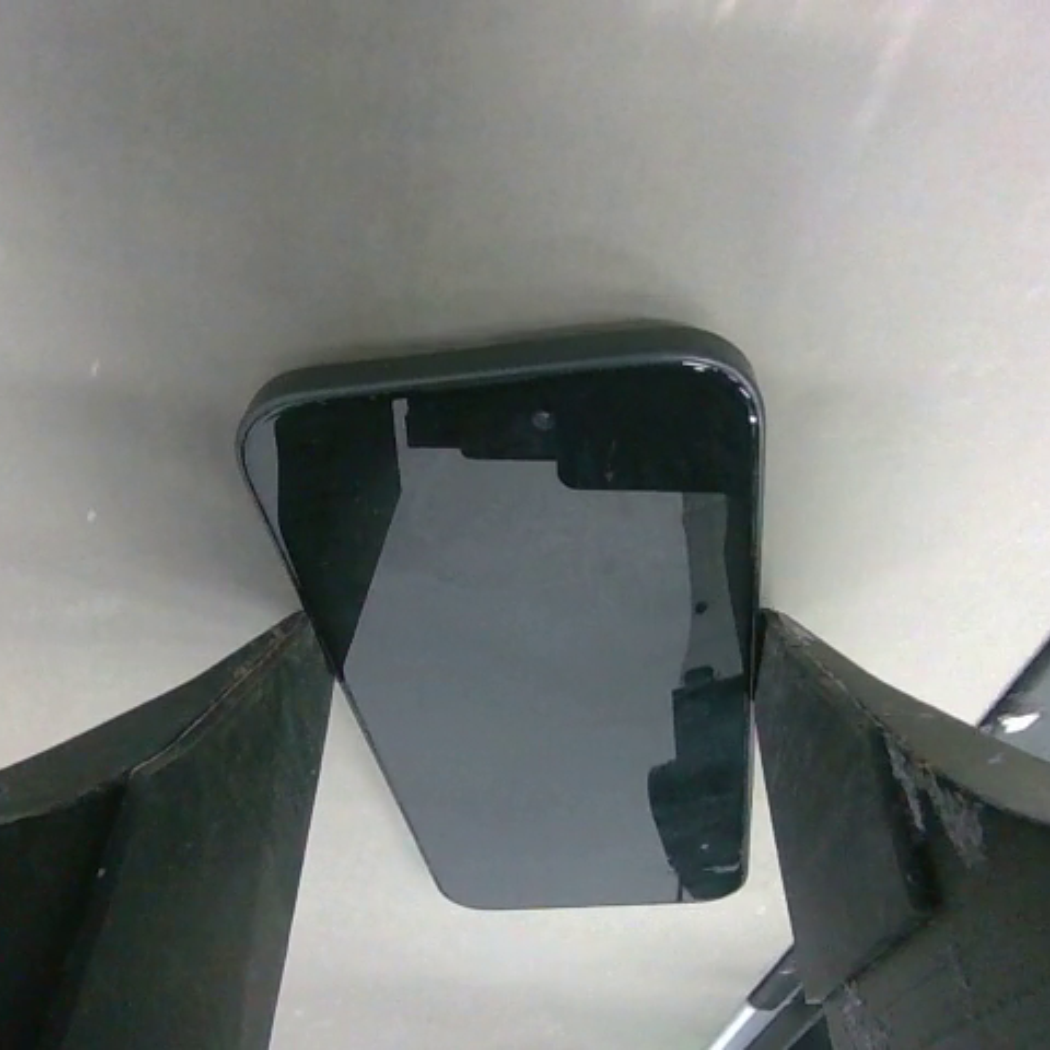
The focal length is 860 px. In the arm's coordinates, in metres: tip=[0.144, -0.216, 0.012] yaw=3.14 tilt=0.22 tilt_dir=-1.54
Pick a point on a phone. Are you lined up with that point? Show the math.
Phone: pixel (512, 523)
Where the gripper would land: (541, 636)
Offset right in the image ≈ -0.003 m
Offset up in the image ≈ 0.031 m
Image right, in the arm's axes = (cos(yaw), sin(yaw)) = (cos(3.14), sin(3.14)) = (-1.000, 0.002)
Image up, in the arm's axes = (-sin(yaw), cos(yaw)) = (-0.002, -1.000)
Move = offset right · image right + offset up · image up = -0.003 · (-1.000, 0.002) + 0.031 · (-0.002, -1.000) = (0.003, -0.031) m
Goal = tip + move = (0.144, -0.216) + (0.003, -0.031) = (0.147, -0.247) m
Length of the move = √(0.003² + (-0.031)²) = 0.031 m
Lined up (within 0.02 m)? 0.031 ≥ 0.02, so no
